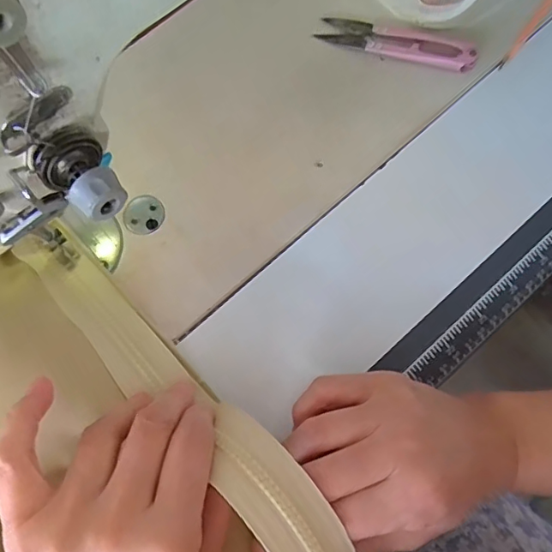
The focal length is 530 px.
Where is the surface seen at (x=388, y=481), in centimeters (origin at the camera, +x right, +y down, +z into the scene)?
(4.8, 8.7, 22.6)

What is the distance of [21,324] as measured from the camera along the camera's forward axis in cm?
27.0

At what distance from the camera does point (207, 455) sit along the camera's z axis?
0.22 meters

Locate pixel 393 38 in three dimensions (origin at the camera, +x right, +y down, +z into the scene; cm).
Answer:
(7.7, -15.5, 34.6)

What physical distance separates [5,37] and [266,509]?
183 mm

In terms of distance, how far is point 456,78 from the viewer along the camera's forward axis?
33.9 centimetres

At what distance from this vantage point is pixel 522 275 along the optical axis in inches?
11.92

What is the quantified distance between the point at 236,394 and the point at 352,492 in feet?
0.28

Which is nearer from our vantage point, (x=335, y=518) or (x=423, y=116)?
(x=335, y=518)

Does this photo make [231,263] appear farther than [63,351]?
Yes

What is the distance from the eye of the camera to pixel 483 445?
0.26 metres

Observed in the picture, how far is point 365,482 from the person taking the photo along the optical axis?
0.744 feet

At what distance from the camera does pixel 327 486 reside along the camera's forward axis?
0.23 m

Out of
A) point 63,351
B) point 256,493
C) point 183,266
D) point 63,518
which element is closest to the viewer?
point 63,518

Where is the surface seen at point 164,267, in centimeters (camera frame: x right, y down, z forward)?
(-6.5, -0.5, 31.0)

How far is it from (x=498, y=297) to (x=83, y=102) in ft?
0.77

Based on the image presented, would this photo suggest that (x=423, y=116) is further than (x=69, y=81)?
Yes

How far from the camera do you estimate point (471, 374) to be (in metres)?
0.98

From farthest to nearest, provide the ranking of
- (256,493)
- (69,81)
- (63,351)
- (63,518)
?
(63,351)
(256,493)
(63,518)
(69,81)

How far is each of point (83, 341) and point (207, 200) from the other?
109mm

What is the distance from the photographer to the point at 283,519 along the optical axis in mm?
213

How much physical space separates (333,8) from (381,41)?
0.04 meters

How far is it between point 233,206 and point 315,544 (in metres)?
0.19
